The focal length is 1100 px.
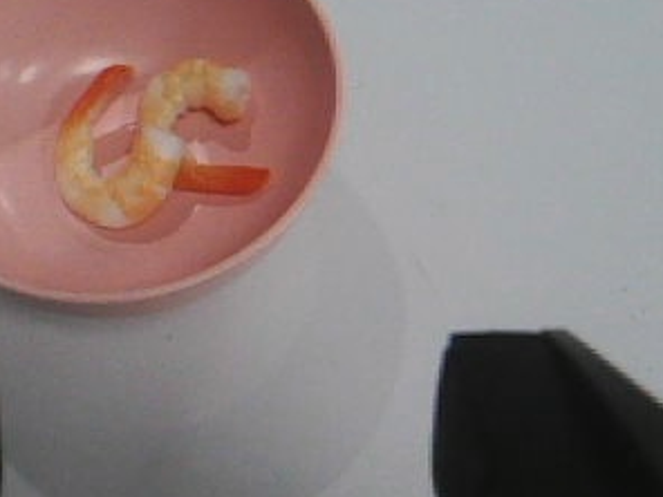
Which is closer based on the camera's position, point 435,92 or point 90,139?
point 90,139

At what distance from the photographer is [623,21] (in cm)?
40.4

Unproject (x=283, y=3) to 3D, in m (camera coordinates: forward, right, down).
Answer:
(0.334, -0.014, -0.075)

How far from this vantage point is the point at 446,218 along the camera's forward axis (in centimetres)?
36.6

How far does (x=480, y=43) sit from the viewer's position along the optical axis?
39.6cm

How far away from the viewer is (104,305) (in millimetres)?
287

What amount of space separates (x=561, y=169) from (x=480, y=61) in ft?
0.157

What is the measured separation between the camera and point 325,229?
1.184ft

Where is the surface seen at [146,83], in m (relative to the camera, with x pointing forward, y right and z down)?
(0.358, -0.061, -0.054)

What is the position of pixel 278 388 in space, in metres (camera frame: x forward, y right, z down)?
(0.338, -0.016, 0.042)

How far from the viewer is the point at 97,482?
12.66 inches

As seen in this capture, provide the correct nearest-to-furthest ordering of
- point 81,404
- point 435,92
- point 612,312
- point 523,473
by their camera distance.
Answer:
point 523,473, point 81,404, point 612,312, point 435,92

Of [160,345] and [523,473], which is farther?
[160,345]

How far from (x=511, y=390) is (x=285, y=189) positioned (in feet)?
0.749

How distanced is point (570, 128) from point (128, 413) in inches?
6.86

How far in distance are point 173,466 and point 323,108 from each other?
0.112m

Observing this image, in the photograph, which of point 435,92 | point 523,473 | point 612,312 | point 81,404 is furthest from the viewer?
point 435,92

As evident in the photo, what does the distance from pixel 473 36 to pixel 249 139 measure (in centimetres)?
9.7

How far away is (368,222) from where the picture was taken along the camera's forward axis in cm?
36.3

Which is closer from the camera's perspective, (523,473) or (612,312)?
(523,473)

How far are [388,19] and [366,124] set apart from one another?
0.150 feet

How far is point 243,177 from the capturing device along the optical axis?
34.4 centimetres

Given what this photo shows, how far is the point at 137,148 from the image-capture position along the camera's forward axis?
1.129 ft
